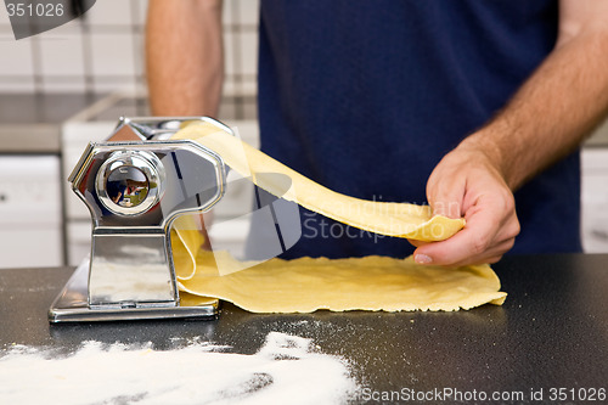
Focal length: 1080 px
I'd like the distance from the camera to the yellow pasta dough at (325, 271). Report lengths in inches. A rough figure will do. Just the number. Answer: 35
